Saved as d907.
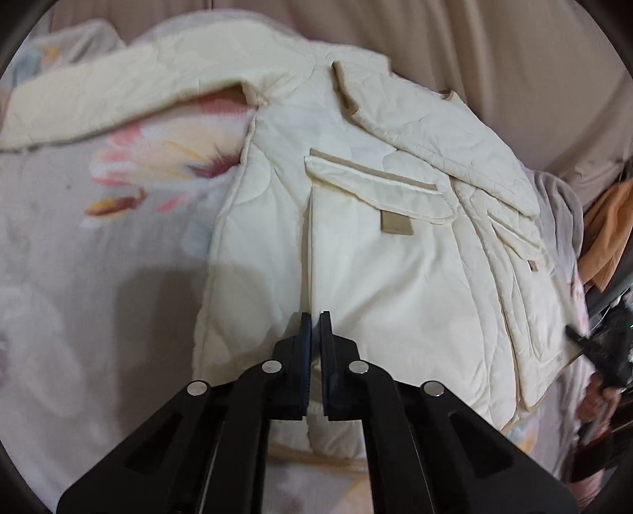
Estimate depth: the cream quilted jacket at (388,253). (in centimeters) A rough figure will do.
about 16 cm
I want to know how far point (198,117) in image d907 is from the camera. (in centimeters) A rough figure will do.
about 20 cm
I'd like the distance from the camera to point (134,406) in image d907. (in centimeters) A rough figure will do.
about 8 cm
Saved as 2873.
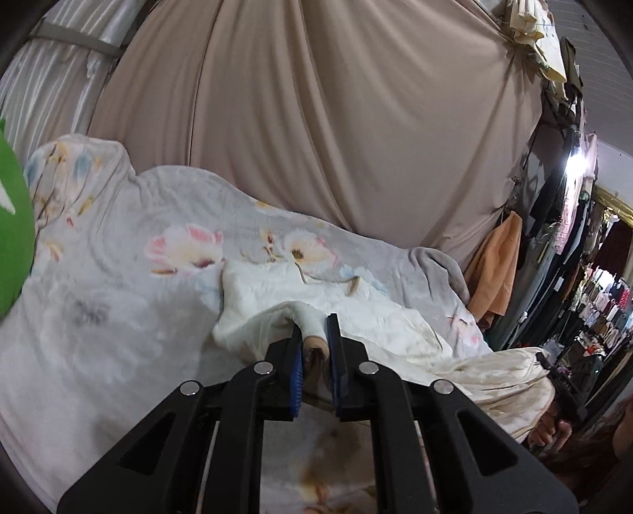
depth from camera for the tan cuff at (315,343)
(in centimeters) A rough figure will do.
about 10 cm
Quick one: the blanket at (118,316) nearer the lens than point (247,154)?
yes
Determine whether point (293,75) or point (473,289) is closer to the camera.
point (293,75)
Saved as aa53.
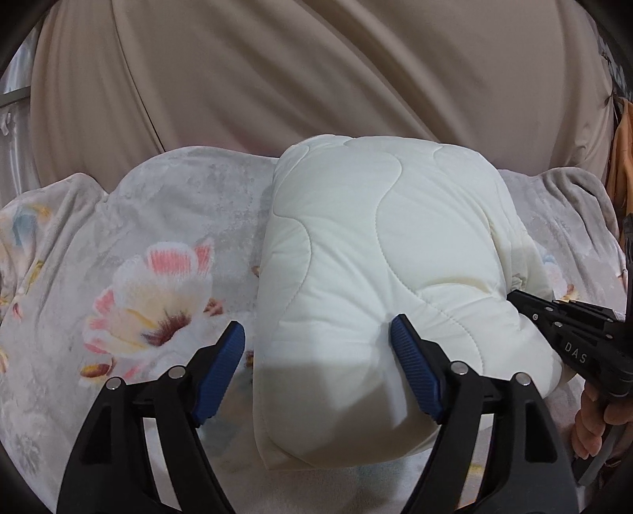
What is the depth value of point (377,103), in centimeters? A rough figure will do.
about 35 cm
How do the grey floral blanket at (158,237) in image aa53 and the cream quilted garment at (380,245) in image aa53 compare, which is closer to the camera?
the cream quilted garment
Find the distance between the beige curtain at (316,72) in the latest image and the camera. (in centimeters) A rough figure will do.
about 30 cm
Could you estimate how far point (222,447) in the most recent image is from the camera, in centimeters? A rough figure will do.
about 12 cm
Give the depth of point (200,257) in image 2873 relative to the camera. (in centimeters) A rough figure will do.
about 49 cm
